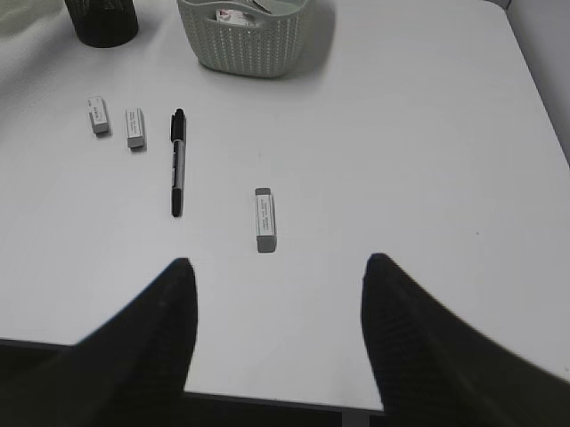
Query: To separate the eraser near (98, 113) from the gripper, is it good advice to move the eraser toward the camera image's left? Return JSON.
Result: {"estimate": "yes"}
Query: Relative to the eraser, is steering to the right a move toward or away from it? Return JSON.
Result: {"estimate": "away from"}
